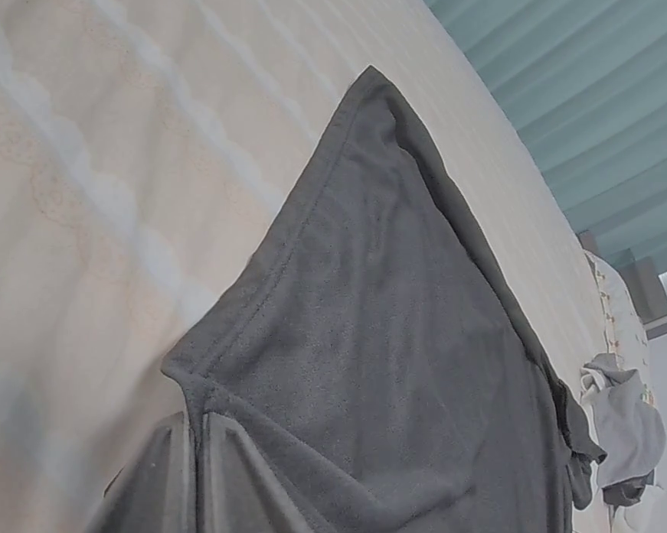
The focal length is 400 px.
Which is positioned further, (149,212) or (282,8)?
(282,8)

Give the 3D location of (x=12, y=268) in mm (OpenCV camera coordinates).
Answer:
(-100, 3, 100)

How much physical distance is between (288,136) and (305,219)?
5.9 centimetres

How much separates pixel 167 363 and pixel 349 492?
0.10 meters

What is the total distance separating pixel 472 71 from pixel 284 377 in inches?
47.21

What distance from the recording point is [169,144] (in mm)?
167

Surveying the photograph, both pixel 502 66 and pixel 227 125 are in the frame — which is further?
pixel 502 66

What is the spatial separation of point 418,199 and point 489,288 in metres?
0.12

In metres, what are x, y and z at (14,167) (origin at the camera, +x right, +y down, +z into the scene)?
(-0.110, -0.034, 0.107)

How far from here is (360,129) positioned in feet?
1.01

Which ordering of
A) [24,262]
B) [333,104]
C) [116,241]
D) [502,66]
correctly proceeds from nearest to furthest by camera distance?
[24,262], [116,241], [333,104], [502,66]

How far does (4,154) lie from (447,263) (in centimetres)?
31.2

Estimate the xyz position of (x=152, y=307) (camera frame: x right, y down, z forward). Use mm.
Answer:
(-66, 17, 137)

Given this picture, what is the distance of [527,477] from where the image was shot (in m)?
0.34

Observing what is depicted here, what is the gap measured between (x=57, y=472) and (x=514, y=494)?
33.7 cm

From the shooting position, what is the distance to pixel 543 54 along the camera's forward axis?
1346mm

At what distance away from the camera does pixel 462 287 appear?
343 mm

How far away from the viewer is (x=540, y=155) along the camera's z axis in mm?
1581

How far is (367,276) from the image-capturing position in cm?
23.7

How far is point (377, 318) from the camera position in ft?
0.76

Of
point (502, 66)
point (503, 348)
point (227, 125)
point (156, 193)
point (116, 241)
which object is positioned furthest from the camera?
point (502, 66)

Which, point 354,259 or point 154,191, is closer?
point 154,191

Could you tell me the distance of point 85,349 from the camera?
11.3cm
